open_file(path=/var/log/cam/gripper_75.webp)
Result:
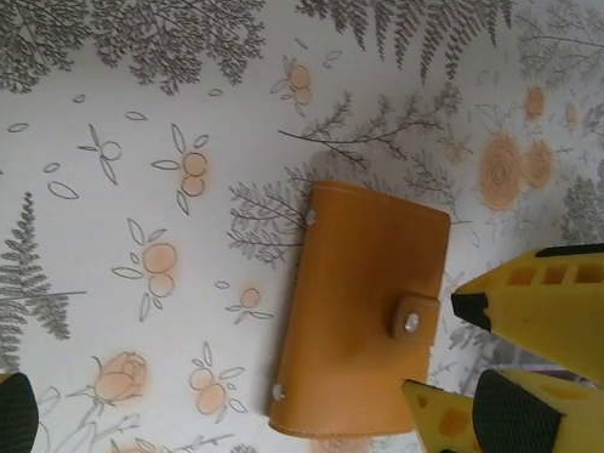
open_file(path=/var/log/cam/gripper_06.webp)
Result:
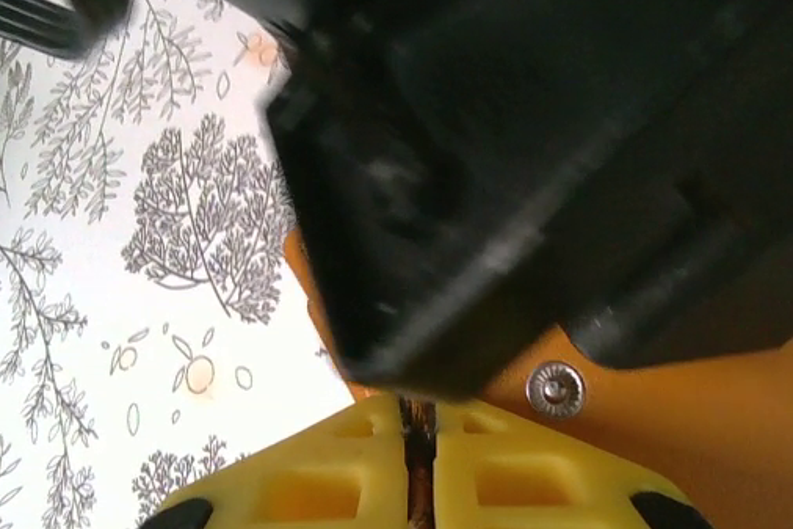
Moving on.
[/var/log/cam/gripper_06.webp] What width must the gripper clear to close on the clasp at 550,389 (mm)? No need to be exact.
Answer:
10 millimeters
